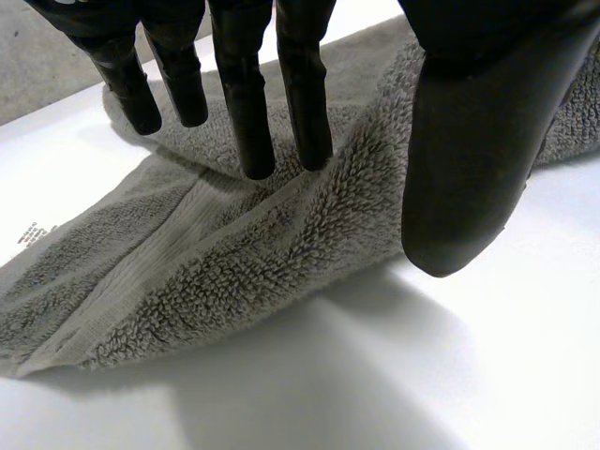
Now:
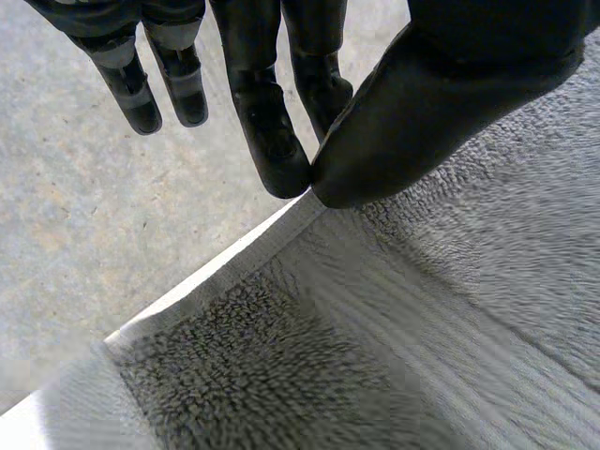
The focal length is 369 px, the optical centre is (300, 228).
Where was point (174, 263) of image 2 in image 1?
[51, 82]
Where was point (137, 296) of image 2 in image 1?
[10, 104]
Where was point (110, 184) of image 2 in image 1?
out of view
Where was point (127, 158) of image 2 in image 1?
out of view
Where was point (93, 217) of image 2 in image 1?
out of view
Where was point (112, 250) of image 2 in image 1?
out of view
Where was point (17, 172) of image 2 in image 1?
out of view
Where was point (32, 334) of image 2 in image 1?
out of view
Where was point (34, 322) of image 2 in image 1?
out of view
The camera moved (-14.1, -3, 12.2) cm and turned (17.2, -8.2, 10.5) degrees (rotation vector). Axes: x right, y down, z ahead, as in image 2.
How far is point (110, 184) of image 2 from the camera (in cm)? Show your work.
In image 1: out of view, so can't triangulate
Depth by eye ≈ 49.3 cm
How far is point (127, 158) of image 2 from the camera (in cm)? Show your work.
In image 1: out of view, so can't triangulate
Depth by eye ≈ 50.1 cm
